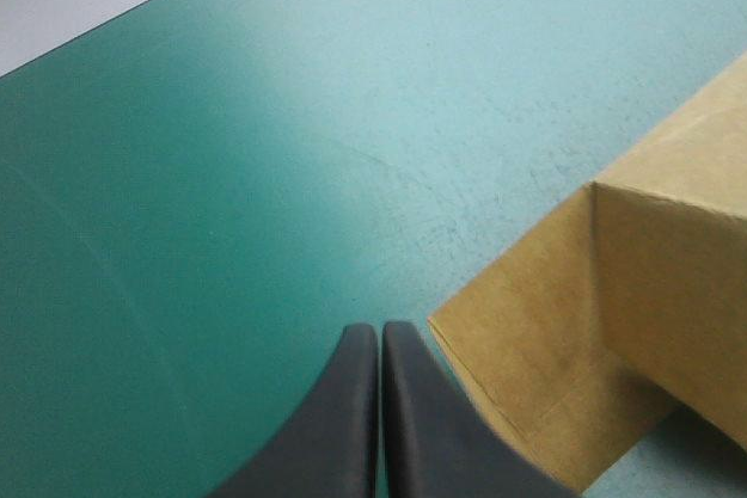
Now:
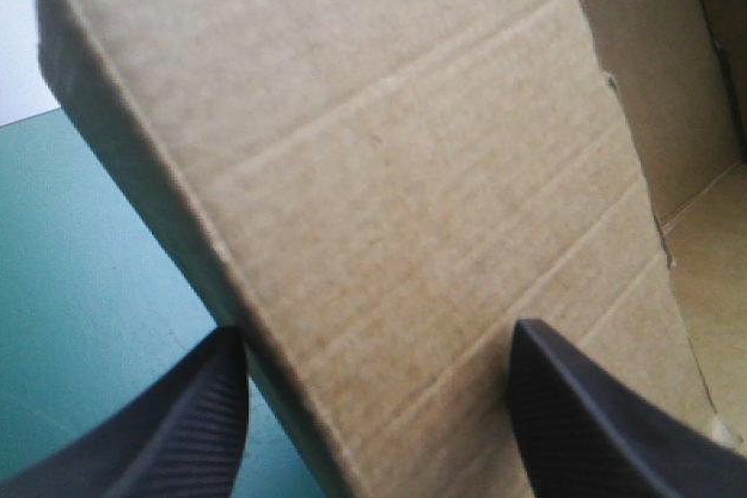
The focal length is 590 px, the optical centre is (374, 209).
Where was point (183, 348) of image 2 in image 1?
[509, 117]
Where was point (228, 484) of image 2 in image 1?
on the gripper
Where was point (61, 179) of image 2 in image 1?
out of view
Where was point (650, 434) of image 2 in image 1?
on the gripper
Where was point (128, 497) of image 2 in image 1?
on the gripper
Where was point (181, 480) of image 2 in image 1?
on the gripper
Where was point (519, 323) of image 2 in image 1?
on the gripper
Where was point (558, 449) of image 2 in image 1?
on the gripper
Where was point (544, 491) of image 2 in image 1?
on the gripper
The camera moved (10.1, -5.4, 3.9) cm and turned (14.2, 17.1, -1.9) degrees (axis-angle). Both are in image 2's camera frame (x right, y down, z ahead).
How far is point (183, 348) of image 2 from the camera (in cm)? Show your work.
In image 1: (509, 117)
Lens distortion: small
With the camera's turn undone = (509, 117) rotated by (-14.2, -17.1, 1.9) degrees = (330, 267)
Parallax in x = 330 - 183 = 147 px
Pixels from centre = 330 - 374 = -44 px
Depth = (focal length * move right - pixels from centre * move ahead) / parallax = (590 * 10.1 - (-44) * 3.9) / 147 = (5959 - (-171.6)) / 147 = 6130.6 / 147 = 41.7 cm
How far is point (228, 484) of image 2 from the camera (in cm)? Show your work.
In image 1: it moves with the camera, so can't triangulate
Depth by eye: about 10.6 cm
